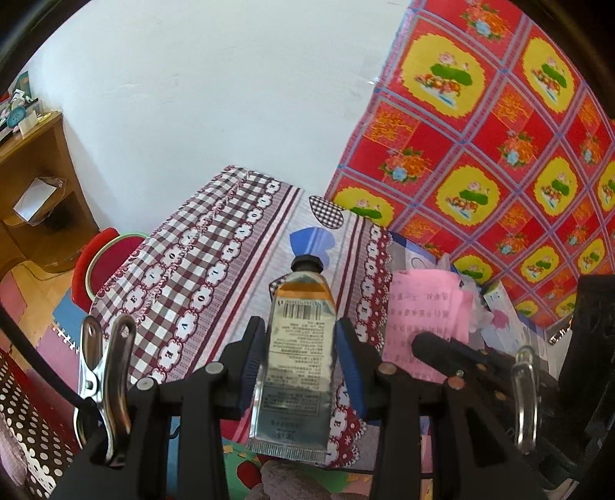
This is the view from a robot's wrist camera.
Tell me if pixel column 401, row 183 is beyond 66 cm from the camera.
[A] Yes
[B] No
B
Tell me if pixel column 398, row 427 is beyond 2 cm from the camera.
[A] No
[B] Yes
B
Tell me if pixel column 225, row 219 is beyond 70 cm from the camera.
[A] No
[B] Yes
A
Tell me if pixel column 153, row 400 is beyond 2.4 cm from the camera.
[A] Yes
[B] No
A
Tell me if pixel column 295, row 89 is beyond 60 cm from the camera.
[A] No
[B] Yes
A
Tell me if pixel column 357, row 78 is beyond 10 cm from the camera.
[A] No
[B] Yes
B
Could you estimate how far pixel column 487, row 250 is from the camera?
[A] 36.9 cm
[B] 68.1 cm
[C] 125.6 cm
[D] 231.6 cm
A
